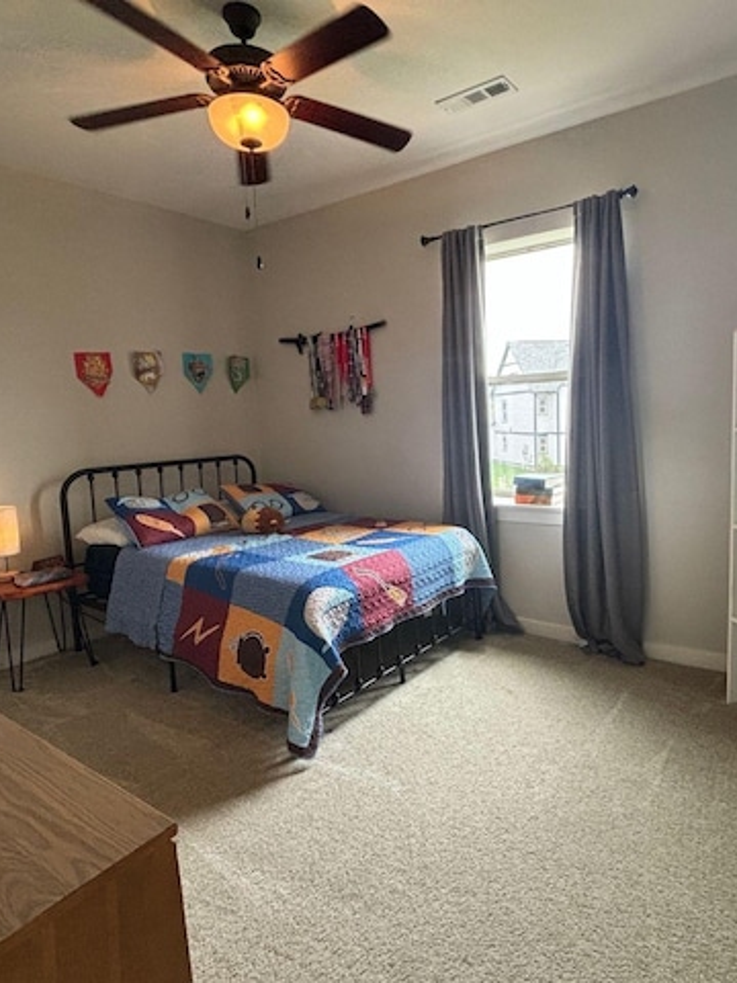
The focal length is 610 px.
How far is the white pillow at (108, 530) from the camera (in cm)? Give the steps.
Edges: (75, 535), (133, 539)
Actual size ≈ 31.3 cm
Size in pixels = √((133 − 75)² + (539 − 535)²) = 58 px
Distance = focal length × actual size / size in pixels = 610 × 31.3 / 58 = 329.2 cm
